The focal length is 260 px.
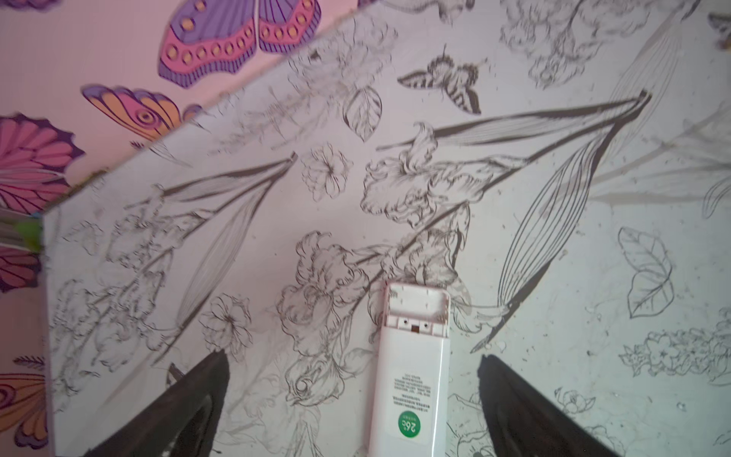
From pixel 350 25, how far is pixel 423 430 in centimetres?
41.1

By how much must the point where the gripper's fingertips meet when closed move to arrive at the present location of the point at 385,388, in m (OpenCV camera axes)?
(0.027, 0.067, 0.102)

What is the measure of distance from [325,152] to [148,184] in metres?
0.231

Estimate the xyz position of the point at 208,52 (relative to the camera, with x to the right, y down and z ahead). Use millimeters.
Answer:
(-179, -201, 324)

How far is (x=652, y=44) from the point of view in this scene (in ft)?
0.811

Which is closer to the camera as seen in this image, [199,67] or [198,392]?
[198,392]

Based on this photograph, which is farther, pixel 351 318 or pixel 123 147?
pixel 123 147

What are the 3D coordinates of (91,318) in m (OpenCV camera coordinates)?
(-0.286, 0.098, 0.284)

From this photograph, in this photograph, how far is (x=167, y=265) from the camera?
0.932 ft

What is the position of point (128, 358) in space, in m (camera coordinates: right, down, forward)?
(-0.226, 0.129, 0.262)

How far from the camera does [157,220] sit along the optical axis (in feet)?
0.999

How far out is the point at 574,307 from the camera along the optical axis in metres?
0.200

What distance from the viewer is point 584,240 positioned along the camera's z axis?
0.694 ft

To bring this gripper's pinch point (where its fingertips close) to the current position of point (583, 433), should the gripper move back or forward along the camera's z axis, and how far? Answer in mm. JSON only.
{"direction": "back", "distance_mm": 35}

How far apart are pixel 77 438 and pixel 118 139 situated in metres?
0.323

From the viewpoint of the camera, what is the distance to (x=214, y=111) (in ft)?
1.107

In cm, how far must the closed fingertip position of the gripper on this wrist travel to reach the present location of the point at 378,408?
13.1

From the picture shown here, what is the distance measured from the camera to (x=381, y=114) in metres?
0.286

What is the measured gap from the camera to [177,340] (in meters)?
0.257

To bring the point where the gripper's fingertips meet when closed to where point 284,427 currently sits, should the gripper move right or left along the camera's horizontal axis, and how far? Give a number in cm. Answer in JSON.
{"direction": "left", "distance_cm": 5.5}

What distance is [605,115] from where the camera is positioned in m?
0.237

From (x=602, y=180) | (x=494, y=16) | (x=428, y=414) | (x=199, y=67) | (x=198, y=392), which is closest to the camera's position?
(x=198, y=392)

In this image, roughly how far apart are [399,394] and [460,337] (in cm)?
6.5

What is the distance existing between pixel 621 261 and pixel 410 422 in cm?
20.2

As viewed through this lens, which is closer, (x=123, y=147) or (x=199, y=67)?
(x=199, y=67)

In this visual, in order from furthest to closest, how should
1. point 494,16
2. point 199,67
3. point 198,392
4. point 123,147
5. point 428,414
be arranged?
1. point 123,147
2. point 199,67
3. point 494,16
4. point 428,414
5. point 198,392

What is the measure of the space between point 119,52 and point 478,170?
400 millimetres
